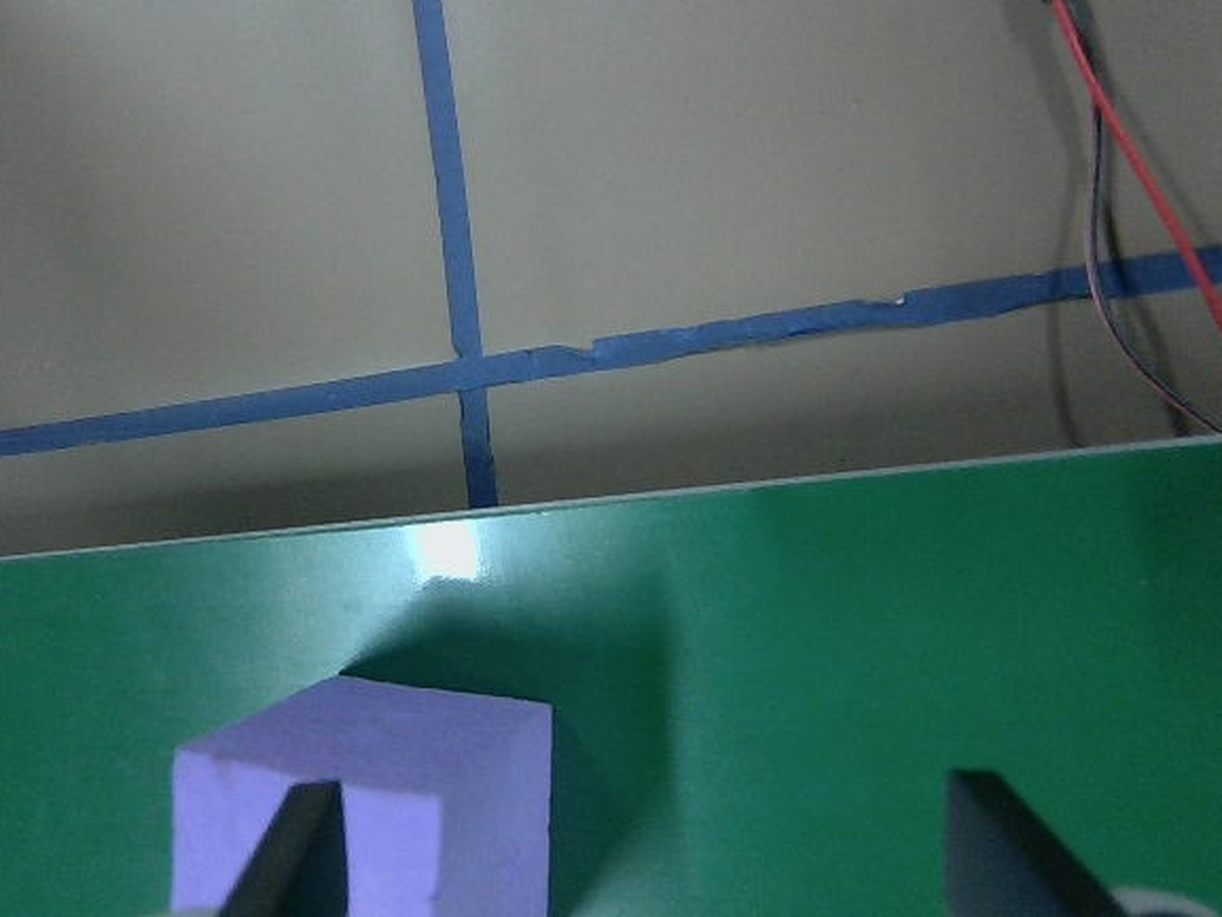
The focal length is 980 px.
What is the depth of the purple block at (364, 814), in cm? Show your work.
True size ≈ 8.0 cm
Edges: (173, 811), (546, 817)
Apparent size = √((546 − 173)² + (817 − 811)²) = 373 px
Depth = focal length × true size / apparent size = 980 × 8.0 / 373 = 21.0 cm
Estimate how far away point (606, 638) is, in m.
0.22
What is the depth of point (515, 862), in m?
0.21
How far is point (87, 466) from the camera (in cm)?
36.5
